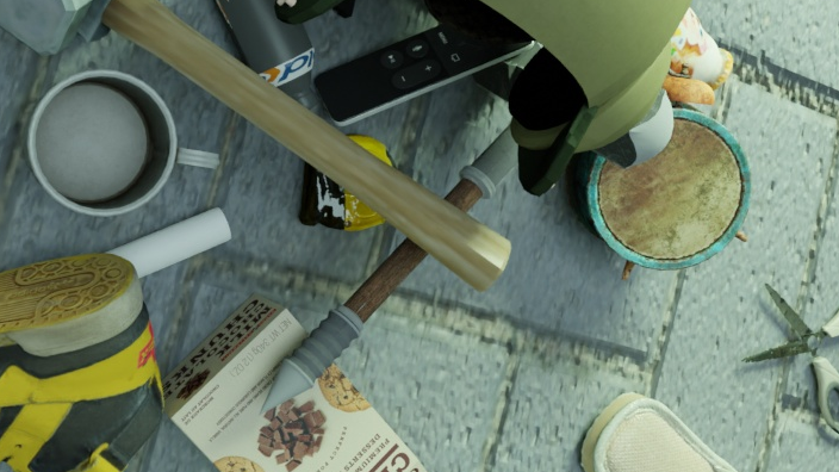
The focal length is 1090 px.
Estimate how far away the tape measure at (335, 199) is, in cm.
73.3
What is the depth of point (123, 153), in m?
0.625
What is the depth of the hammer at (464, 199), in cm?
69.2
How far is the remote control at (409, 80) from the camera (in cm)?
73.3
